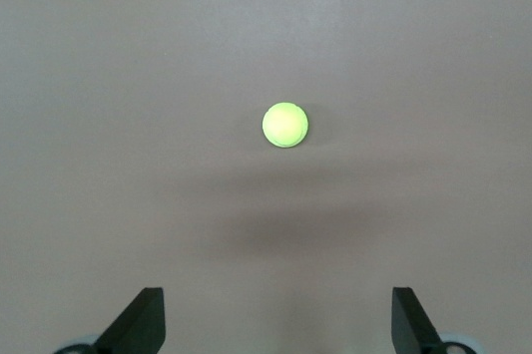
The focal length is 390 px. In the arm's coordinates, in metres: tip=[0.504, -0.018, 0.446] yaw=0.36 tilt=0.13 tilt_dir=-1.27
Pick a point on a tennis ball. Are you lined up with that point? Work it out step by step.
Tennis ball: pixel (286, 125)
Spot straight below the gripper: (298, 131)
Gap right in the picture ≈ -0.016 m
Gap up in the picture ≈ 0.010 m
Picture right, in the arm's axes = (cos(yaw), sin(yaw)) = (cos(0.36), sin(0.36)) = (0.936, 0.352)
Picture up, in the arm's axes = (-sin(yaw), cos(yaw)) = (-0.352, 0.936)
Move = gap right × picture right + gap up × picture up = -0.016 × (0.936, 0.352) + 0.010 × (-0.352, 0.936) = (-0.018, 0.004) m
Target = tip + move = (0.504, -0.018) + (-0.018, 0.004) = (0.486, -0.014) m
Length of the move = √((-0.018)² + 0.004²) = 0.018 m
Lined up (within 0.02 m)? 0.018 < 0.02, so yes
